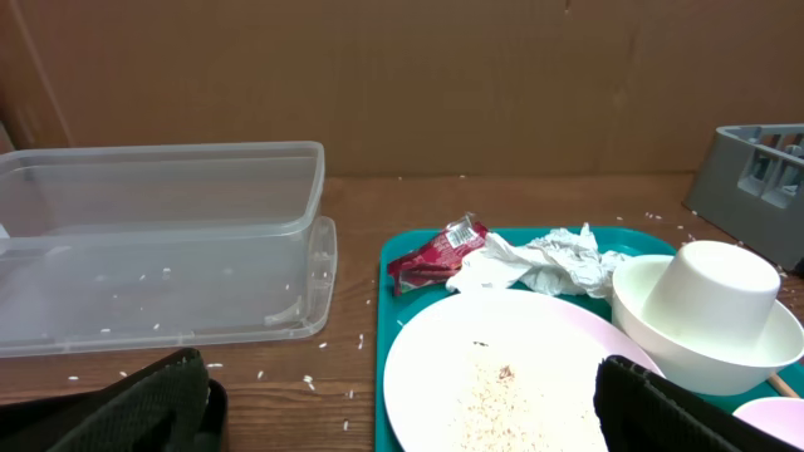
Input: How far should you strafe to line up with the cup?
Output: right by 19.9 centimetres
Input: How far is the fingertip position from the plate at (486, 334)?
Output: 24.1 centimetres
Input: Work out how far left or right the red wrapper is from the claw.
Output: right by 1.9 centimetres
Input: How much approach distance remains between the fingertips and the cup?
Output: 14.3 centimetres
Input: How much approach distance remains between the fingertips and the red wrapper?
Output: 24.1 centimetres
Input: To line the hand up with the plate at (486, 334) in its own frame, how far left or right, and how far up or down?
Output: right by 6.6 centimetres and down by 14.6 centimetres
